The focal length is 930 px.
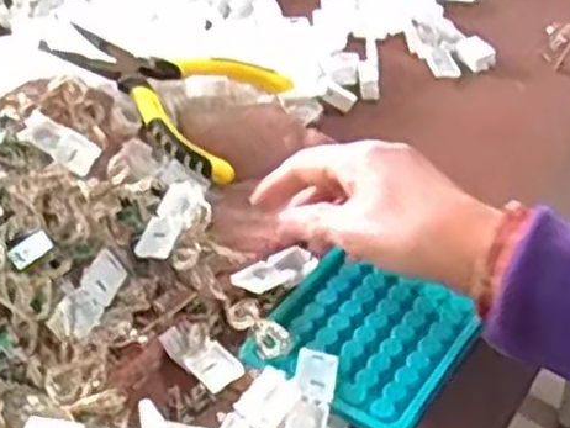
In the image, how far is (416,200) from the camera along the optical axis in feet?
1.37

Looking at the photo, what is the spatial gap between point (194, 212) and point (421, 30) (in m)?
0.27

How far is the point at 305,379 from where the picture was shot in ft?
1.47

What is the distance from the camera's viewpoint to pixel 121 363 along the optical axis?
18.40 inches

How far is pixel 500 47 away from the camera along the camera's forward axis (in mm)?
694

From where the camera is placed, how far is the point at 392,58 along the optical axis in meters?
0.69

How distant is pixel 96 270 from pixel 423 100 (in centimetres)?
28.3

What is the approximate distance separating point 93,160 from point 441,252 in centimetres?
21.5

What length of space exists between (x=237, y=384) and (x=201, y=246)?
0.285ft

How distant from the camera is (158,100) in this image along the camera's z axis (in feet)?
1.94

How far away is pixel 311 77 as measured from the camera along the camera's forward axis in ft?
2.12

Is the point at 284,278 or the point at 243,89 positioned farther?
the point at 243,89

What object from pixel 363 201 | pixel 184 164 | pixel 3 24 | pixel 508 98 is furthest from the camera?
pixel 3 24

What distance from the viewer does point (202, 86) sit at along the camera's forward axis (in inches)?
24.04

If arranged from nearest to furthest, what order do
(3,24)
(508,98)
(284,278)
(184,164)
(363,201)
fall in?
(363,201), (284,278), (184,164), (508,98), (3,24)

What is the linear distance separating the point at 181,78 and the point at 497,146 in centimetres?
21.3

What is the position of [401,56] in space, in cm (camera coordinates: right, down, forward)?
(8.5, -11.5, 68.8)

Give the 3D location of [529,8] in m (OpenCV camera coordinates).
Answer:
(0.190, -0.159, 0.730)

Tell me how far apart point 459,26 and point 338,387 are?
1.174 ft

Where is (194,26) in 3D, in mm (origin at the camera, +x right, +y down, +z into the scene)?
(-64, -133, 675)

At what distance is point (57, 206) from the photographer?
19.40 inches

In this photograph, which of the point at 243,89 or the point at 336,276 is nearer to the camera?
the point at 336,276
